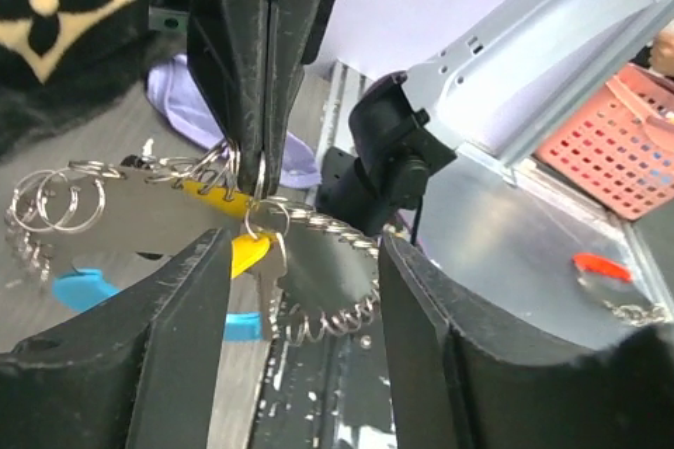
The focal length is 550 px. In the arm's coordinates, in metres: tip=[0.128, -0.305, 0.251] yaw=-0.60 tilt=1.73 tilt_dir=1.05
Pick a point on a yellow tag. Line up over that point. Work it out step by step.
Yellow tag: at (249, 250)
Going straight down, the gripper lands: below the picture
Error right in the picture ≈ 0.000 m
Error up in the picture ≈ 0.032 m
Picture right, in the arm's axes = (cos(yaw), sin(yaw)) = (cos(-0.60), sin(-0.60)) = (0.825, -0.565)
Picture up, in the arm's axes = (-sin(yaw), cos(yaw)) = (0.565, 0.825)
Move = error right × picture right + error up × picture up = 0.000 × (0.825, -0.565) + 0.032 × (0.565, 0.825) = (0.018, 0.026) m
New position = tip + move = (0.128, -0.305) + (0.018, 0.026) = (0.146, -0.279) m
Length of the move = √(0.018² + 0.026²) = 0.032 m
Already lined up (within 0.02 m)? 0.032 ≥ 0.02, so no
